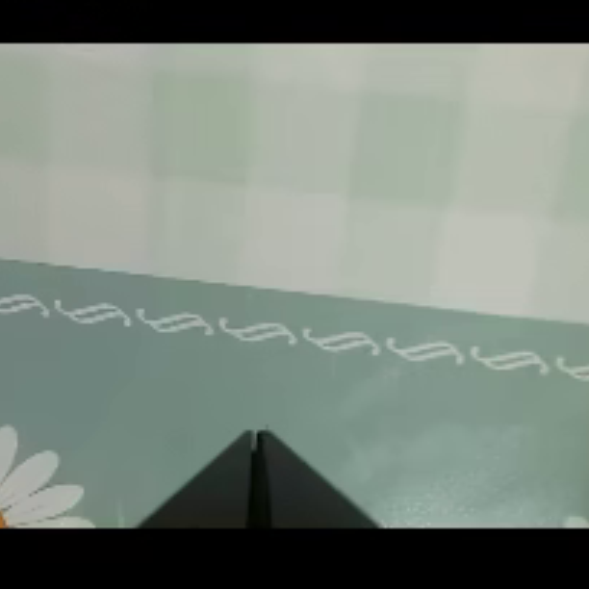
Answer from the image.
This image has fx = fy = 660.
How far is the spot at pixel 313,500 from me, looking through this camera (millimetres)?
142 mm
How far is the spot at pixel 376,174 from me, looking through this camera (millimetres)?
269 mm
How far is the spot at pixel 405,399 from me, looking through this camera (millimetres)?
295 mm
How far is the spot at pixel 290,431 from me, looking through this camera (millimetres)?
297 mm
